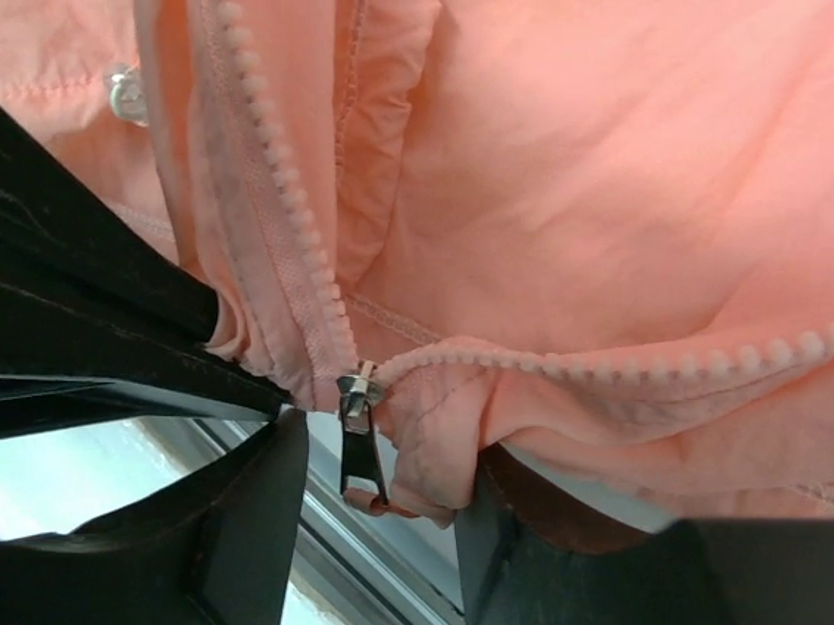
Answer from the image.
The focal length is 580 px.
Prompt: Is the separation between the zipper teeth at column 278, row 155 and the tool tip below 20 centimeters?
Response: yes

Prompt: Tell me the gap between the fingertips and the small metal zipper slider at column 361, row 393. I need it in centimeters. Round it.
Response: about 4 centimeters

